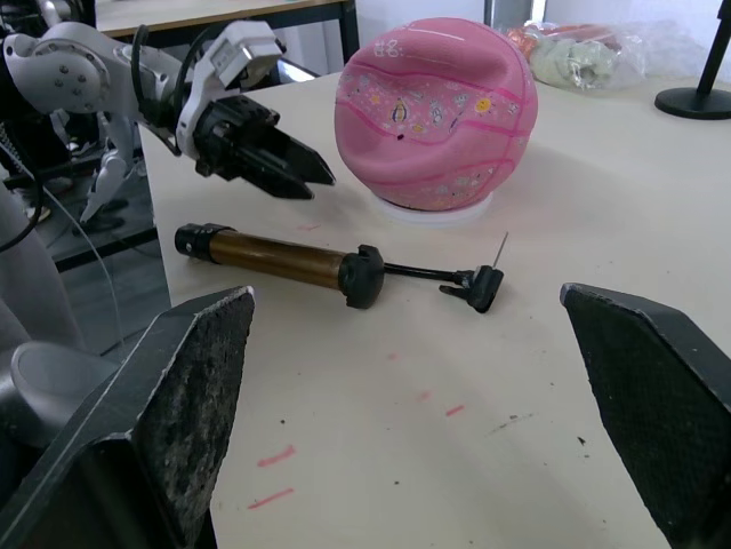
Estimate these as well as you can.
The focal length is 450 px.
**Question:** Which one is closer up, the point at (123, 378) or the point at (435, 49)?
**Answer:** The point at (123, 378).

**Question:** Between the point at (16, 365) and the point at (123, 378), how far is it, in centimetres?
**Answer:** 38.5 cm.

**Question:** Depth of the point at (553, 495) minus depth of the point at (693, 370), in centimetres?
**Answer:** 15.1 cm.

